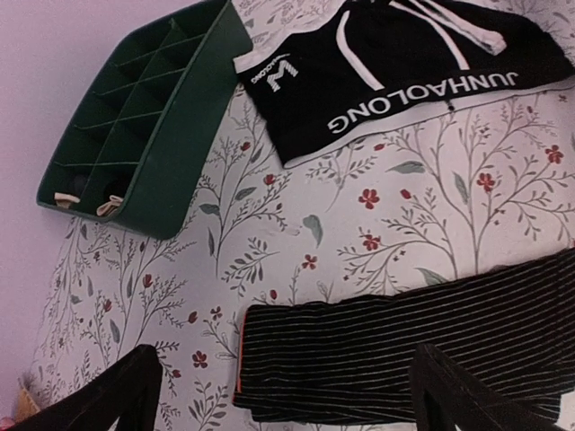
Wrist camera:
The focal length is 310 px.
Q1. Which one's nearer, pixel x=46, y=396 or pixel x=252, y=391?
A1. pixel x=252, y=391

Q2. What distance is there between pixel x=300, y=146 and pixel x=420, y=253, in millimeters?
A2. 140 millimetres

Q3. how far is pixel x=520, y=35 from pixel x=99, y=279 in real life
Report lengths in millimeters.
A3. 553 millimetres

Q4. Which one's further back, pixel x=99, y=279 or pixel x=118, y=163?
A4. pixel x=99, y=279

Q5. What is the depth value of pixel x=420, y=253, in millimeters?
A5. 204 millimetres

